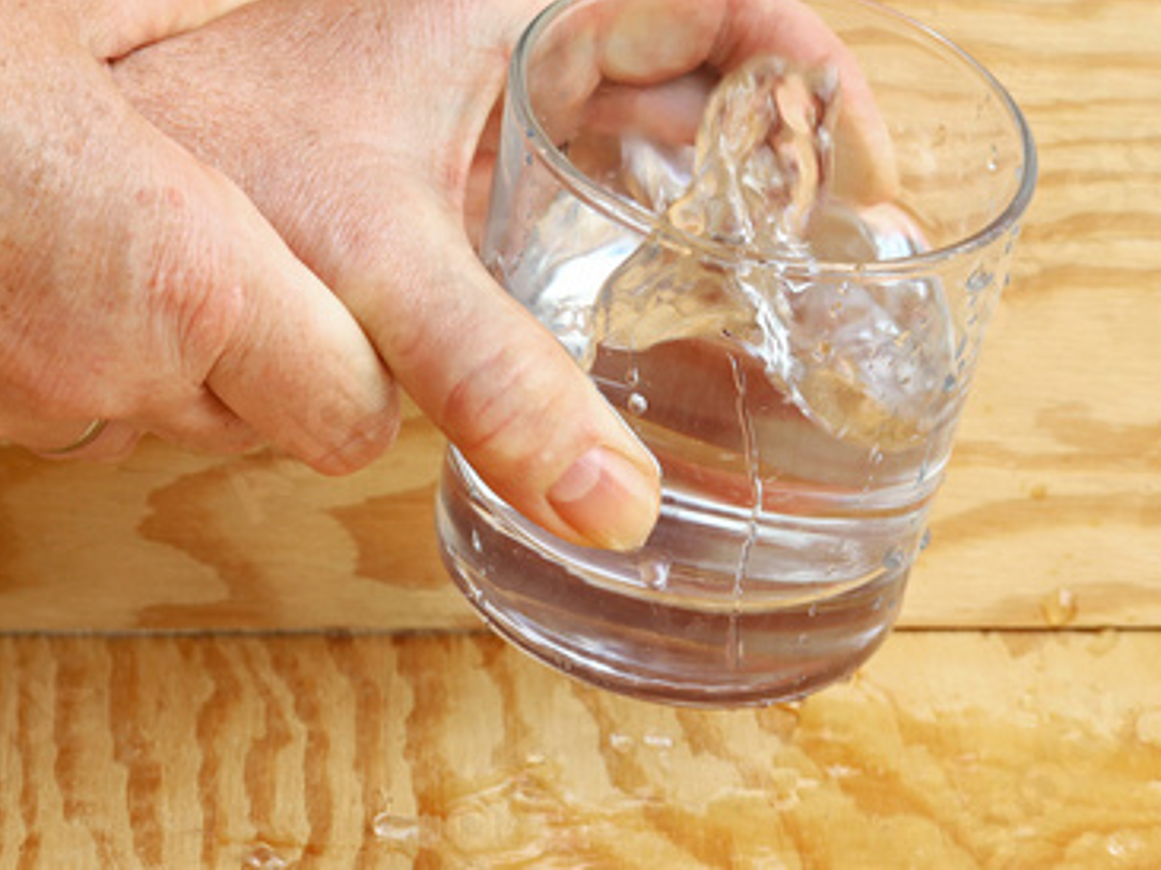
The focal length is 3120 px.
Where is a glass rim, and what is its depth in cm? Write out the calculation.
Pixel: (743, 252)
Endpoints: (509, 80), (1029, 188)
Apparent span = √((1029 − 509)² + (188 − 80)²) = 531 px
True span ≈ 7.9 cm
Distance from the camera = focal length × true span / apparent span = 3120 × 7.9 / 531 = 46.4 cm
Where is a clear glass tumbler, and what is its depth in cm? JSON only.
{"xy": [743, 331], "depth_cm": 48.0}
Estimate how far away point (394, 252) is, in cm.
50.3
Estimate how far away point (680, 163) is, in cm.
53.4
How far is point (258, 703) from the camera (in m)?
0.60
